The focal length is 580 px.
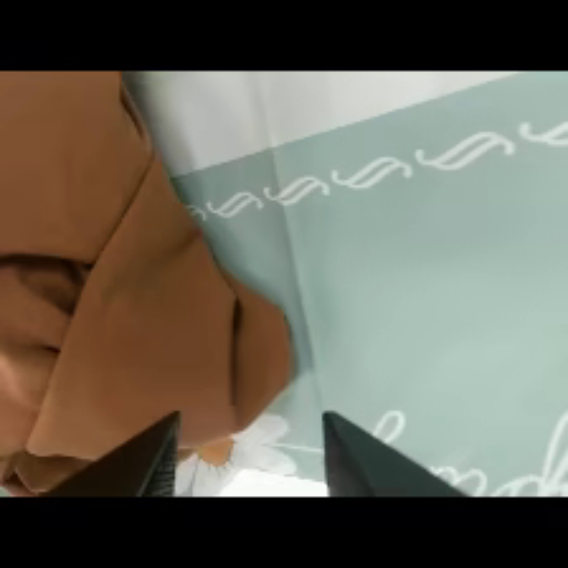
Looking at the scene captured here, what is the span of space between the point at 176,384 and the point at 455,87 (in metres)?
0.150

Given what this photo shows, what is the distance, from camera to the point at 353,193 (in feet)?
0.727

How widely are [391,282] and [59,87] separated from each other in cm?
14.9

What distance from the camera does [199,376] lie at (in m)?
0.245

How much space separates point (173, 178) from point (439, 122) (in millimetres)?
134

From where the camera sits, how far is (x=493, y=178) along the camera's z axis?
0.187 metres

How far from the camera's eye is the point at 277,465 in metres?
0.297

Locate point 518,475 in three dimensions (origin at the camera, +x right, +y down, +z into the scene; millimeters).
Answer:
(99, 58, 213)

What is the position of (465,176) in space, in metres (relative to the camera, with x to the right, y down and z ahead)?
(0.072, -0.046, 0.193)

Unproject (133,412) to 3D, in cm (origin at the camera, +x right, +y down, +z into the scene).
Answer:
(-4.6, 3.9, 23.7)

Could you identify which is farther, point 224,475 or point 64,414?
point 224,475

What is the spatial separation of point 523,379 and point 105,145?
0.593ft

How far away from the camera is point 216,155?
0.855 feet

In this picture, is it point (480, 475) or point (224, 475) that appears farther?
point (224, 475)

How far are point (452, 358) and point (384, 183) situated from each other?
69 millimetres

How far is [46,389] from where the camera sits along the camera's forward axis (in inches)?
8.90

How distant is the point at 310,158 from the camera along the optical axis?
22.9cm

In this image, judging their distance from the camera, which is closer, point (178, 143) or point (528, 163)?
point (528, 163)

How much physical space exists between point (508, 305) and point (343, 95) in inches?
3.73

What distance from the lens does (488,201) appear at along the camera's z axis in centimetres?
19.0

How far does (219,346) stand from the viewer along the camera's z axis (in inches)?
9.79
